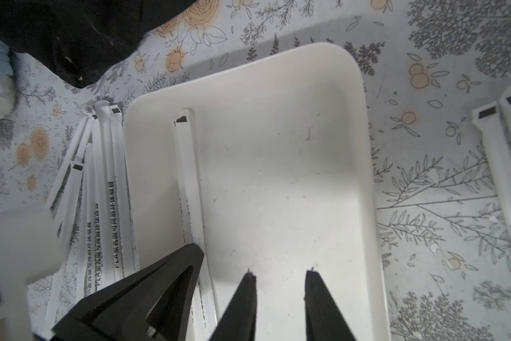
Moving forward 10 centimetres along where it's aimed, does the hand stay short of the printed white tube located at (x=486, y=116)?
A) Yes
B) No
B) No
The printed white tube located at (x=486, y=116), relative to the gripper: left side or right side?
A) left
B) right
B) right
